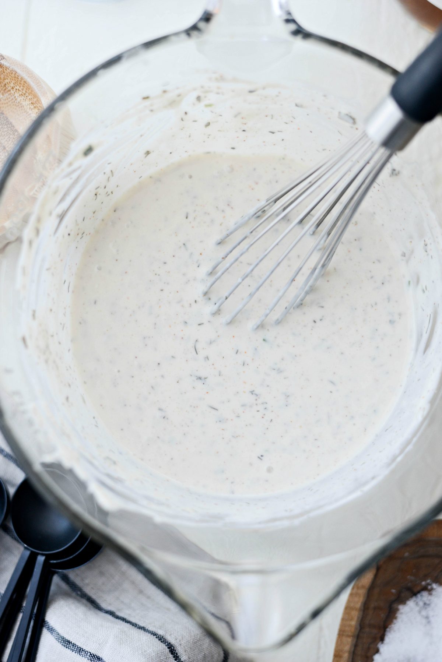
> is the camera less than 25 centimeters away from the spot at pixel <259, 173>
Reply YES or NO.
NO
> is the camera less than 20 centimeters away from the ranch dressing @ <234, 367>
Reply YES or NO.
NO
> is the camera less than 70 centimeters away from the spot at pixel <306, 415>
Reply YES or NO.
YES
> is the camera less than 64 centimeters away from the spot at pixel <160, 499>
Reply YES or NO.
YES
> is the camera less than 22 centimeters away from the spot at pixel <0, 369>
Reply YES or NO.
NO
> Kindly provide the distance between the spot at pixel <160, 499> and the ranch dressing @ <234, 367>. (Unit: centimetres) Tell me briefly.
Just about 5.3 centimeters.
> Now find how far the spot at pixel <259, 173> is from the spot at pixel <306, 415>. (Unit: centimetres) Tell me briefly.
Straight line: 9.2 centimeters.
